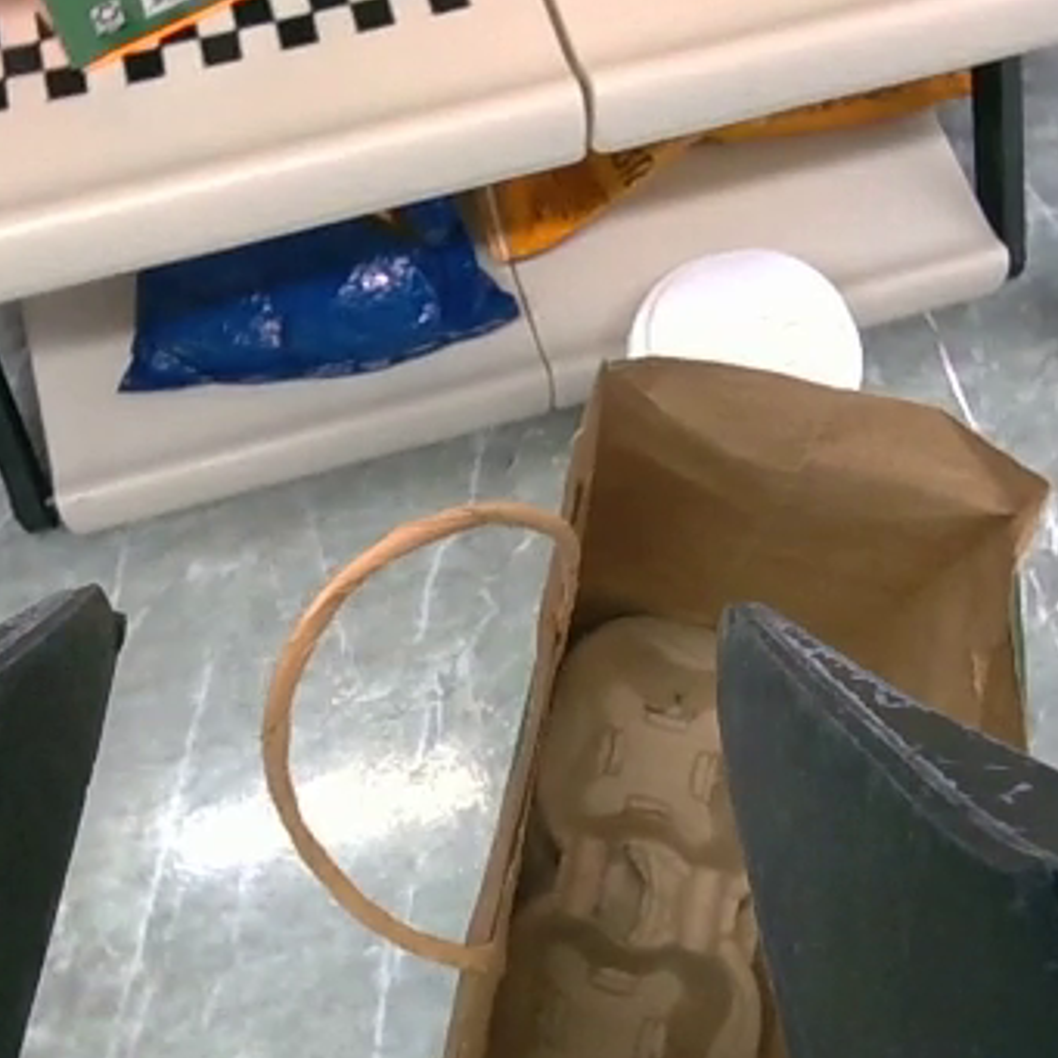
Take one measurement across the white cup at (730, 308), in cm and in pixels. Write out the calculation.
True size ~ 8.0 cm
Edge pixels: (645, 297), (854, 326)
Size in pixels = sqrt((854 - 645)**2 + (326 - 297)**2) = 211 px
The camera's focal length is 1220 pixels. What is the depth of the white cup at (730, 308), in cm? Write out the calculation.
Distance = focal length * true size / size in pixels = 1220 * 8.0 / 211 = 46.3 cm
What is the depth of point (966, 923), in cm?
7.6
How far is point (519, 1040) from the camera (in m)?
0.46
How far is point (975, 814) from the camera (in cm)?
8.3
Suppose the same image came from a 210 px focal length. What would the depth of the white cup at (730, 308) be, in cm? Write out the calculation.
Distance = focal length * true size / size in pixels = 210 * 8.0 / 211 = 8.0 cm
